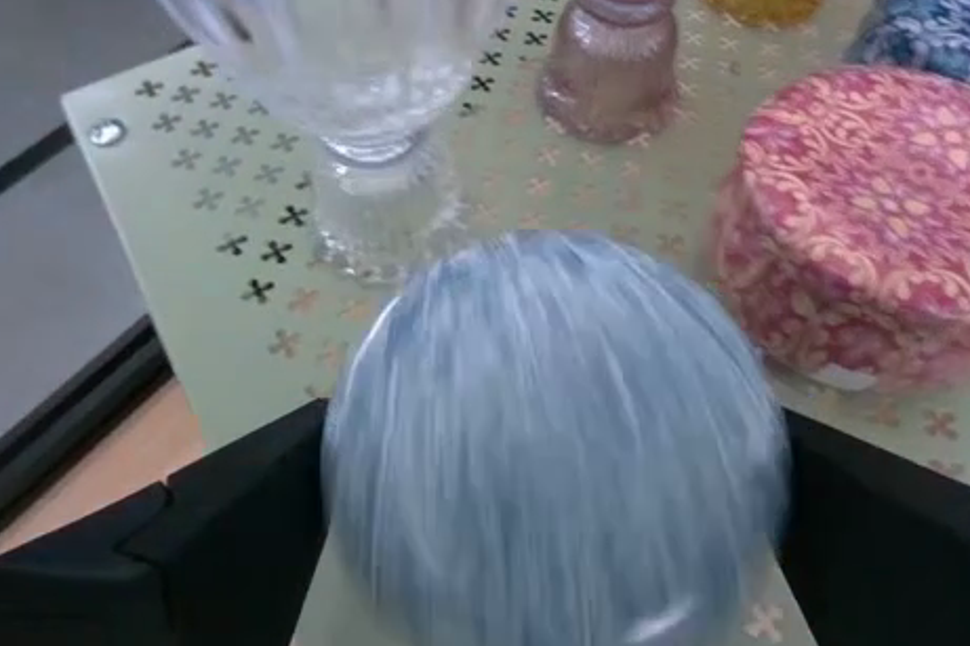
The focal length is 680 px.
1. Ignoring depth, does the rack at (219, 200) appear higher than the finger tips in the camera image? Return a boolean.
True
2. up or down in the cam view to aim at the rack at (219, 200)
up
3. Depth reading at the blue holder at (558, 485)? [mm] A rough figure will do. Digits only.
80
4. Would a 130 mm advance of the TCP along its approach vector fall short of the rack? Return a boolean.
False
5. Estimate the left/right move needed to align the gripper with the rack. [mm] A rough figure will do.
left by 74
